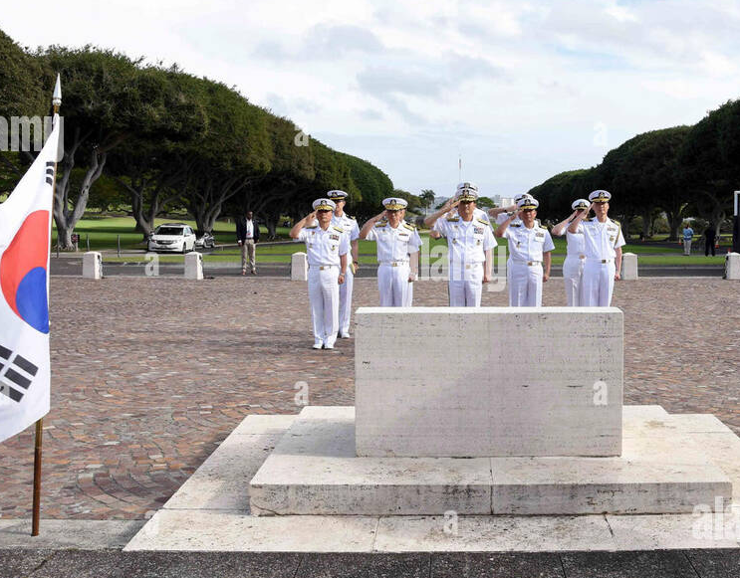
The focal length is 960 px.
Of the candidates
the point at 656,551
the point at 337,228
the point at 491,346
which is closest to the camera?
the point at 656,551

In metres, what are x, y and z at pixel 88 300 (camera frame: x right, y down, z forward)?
(-5.61, 0.25, 19.70)

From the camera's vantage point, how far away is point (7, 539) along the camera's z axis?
4858 millimetres

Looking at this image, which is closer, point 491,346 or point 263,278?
point 491,346

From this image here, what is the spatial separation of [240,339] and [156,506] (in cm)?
769

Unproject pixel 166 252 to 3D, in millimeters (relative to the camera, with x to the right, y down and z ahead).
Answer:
(-9435, -1702, 45754)

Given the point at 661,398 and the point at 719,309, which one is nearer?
the point at 661,398

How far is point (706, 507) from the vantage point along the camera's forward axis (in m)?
4.97

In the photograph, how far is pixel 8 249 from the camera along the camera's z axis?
15.0 ft

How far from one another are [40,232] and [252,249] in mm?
25198

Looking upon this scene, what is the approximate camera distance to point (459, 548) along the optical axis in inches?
179

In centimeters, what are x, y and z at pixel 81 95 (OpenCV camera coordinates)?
(-1246, -841, 4297)

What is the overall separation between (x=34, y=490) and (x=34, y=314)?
0.99 metres

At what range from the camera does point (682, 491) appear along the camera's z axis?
16.3 feet

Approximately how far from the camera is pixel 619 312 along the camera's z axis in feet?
17.9

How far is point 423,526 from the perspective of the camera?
16.0ft

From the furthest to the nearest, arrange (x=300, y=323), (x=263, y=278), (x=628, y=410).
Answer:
(x=263, y=278) > (x=300, y=323) > (x=628, y=410)

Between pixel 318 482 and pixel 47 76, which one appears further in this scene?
pixel 47 76

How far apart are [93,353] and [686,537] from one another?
864 centimetres

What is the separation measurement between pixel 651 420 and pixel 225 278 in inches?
863

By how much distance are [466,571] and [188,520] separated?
1559 millimetres

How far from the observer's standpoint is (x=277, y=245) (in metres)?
62.7

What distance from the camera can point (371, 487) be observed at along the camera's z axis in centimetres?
508
